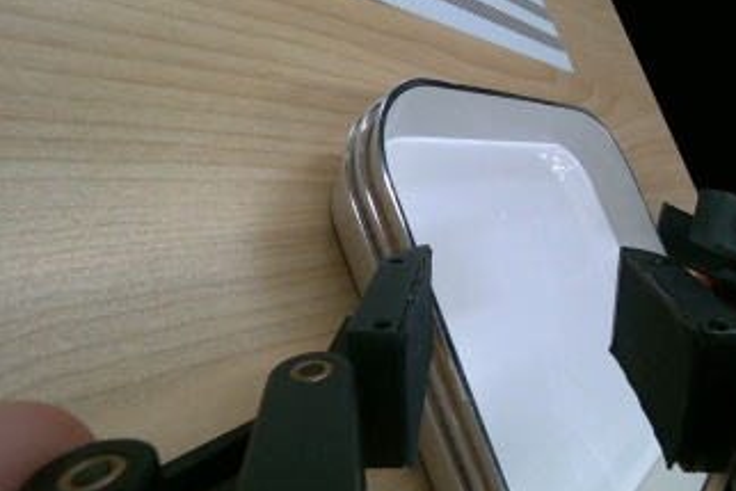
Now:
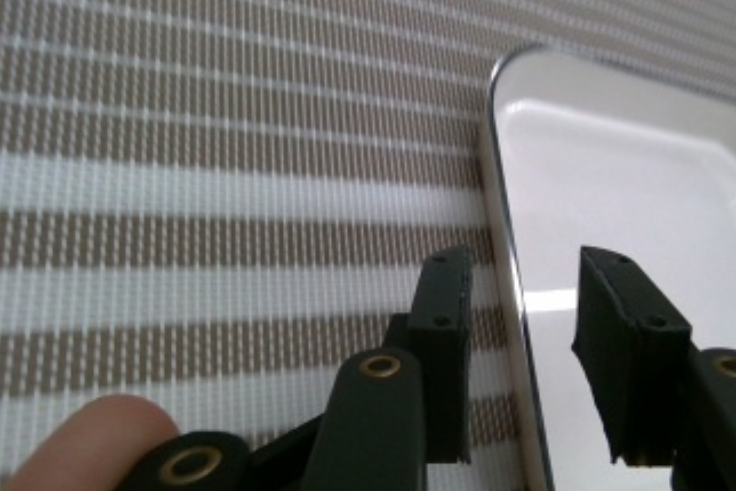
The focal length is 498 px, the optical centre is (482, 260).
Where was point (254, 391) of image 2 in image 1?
out of view
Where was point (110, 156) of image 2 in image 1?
out of view
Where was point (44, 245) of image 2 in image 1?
out of view
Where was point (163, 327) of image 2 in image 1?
out of view
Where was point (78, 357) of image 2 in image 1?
out of view
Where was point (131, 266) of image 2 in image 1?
out of view
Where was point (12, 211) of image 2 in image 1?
out of view
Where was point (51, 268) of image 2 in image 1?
out of view
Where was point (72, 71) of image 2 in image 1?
out of view
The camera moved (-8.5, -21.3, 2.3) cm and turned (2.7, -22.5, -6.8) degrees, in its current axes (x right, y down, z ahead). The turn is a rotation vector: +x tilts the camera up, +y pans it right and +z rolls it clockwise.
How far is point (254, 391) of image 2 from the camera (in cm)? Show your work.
Same point in image 1: out of view, so can't triangulate
Depth ≈ 10.0 cm
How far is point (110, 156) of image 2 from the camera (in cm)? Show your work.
Same point in image 1: out of view, so can't triangulate
Depth ≈ 10.0 cm
